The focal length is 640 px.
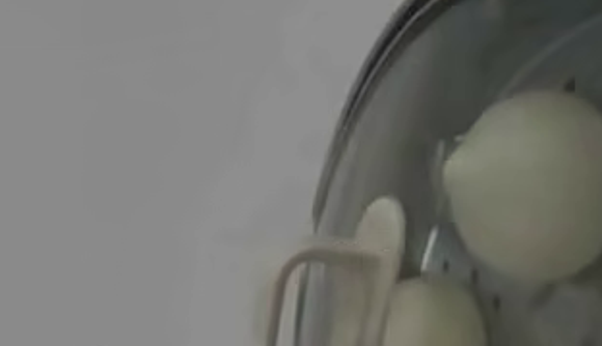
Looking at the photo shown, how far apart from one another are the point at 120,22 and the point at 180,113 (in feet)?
0.302

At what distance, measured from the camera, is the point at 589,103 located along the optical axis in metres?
0.275

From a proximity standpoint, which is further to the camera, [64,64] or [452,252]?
[64,64]

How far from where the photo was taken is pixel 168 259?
556 mm

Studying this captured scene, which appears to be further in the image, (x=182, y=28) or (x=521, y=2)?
(x=182, y=28)

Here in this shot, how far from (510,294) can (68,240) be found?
1.196 feet

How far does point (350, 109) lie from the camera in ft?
1.078

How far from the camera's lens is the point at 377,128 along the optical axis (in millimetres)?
330

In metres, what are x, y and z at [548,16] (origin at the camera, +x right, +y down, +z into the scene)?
(0.096, -0.061, 0.271)

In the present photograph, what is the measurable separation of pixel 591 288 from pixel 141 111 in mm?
383

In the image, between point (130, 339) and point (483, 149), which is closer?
point (483, 149)

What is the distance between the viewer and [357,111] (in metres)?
0.325

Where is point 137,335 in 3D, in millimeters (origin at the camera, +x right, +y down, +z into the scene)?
(-147, 146, 551)

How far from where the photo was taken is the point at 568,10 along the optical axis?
0.266 m

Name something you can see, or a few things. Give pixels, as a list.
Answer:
- clear glass lid (350,219)

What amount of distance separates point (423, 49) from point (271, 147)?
0.301m

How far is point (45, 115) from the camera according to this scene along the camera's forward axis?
20.27 inches

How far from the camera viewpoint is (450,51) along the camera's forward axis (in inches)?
11.56
